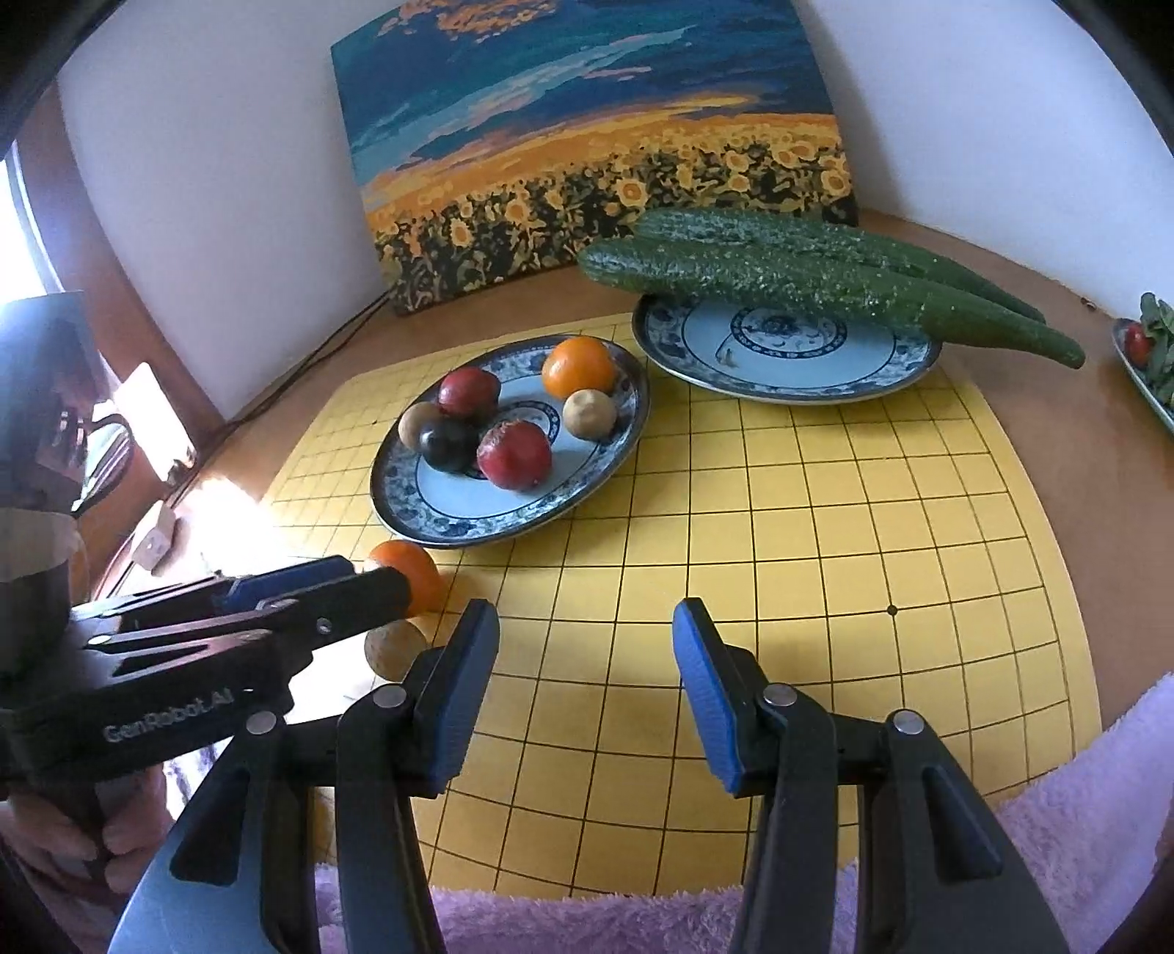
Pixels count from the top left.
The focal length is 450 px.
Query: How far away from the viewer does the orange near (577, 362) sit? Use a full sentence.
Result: The camera sees the orange near (577, 362) at a depth of 8.1 inches.
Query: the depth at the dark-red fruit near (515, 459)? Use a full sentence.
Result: Relative to the camera, the dark-red fruit near (515, 459) sits at a depth of 7.1 inches.
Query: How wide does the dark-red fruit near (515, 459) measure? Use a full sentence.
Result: The dark-red fruit near (515, 459) is roughly 1.2 inches across.
